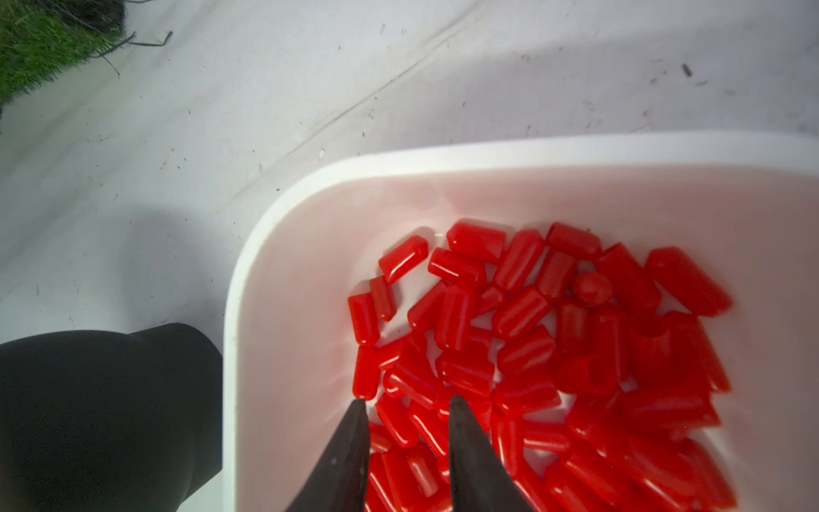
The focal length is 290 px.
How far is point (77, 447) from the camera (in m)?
0.110
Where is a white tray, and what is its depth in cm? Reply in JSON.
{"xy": [248, 274], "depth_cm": 8.6}
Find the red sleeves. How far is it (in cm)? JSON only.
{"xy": [523, 310], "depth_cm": 11.1}
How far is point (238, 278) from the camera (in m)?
0.087
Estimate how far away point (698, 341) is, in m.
0.092
